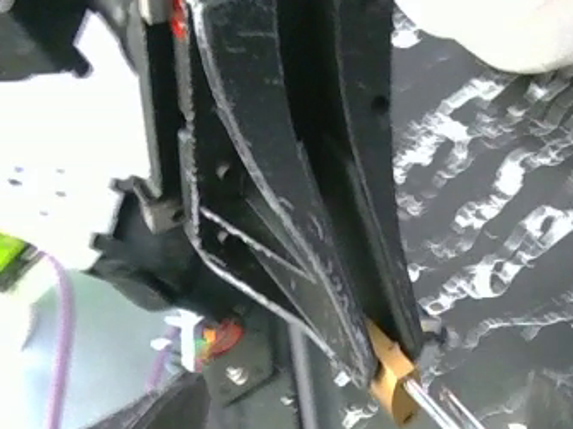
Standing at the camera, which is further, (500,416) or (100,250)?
(100,250)

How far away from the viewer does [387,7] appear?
0.638ft

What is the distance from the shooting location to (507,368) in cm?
38.1

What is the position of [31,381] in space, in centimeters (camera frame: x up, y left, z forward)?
(-20.9, 31.3, 85.4)

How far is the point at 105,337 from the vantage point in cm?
77.1

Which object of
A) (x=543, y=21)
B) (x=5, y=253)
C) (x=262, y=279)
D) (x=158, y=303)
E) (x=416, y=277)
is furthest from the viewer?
(x=5, y=253)

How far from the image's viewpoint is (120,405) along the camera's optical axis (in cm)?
67.8

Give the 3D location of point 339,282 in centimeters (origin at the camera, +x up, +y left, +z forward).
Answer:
(-2.0, -1.6, 19.6)

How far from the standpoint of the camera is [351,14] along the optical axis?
190mm

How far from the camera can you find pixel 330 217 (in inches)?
8.67

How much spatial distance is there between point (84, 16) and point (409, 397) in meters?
0.204

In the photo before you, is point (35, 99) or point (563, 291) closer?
point (563, 291)

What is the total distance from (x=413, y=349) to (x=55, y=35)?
0.187 metres

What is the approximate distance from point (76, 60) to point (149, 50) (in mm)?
109

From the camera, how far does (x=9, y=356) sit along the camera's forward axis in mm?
940

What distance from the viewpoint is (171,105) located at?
0.214m

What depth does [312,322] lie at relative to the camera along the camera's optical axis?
0.217 meters

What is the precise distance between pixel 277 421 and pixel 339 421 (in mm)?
60

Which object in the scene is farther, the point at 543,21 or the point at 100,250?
the point at 100,250

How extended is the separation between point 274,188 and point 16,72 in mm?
156

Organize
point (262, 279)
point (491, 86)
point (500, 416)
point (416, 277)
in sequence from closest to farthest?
1. point (262, 279)
2. point (500, 416)
3. point (416, 277)
4. point (491, 86)

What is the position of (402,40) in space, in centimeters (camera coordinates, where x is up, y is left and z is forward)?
(15.8, -10.7, 62.0)

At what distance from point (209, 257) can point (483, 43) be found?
0.289m
